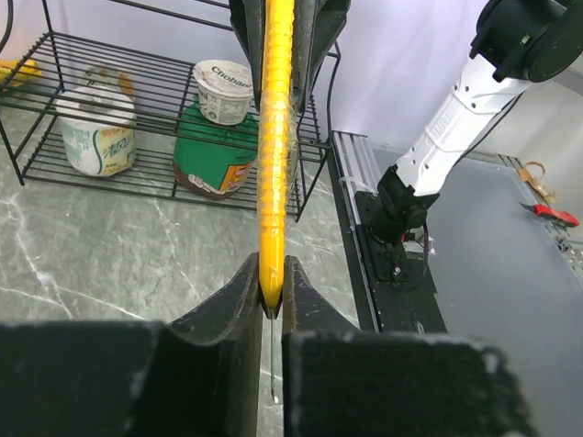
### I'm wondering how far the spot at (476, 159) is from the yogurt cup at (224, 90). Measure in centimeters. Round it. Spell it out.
seventy-five centimetres

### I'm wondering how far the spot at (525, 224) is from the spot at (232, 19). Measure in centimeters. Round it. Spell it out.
eighty-seven centimetres

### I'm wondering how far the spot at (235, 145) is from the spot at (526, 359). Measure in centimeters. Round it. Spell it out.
fifty-eight centimetres

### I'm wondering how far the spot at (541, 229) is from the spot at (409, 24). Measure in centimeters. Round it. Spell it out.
fifty-six centimetres

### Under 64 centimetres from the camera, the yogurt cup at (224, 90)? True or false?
true

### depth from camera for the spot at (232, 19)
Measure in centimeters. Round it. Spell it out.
eighteen centimetres

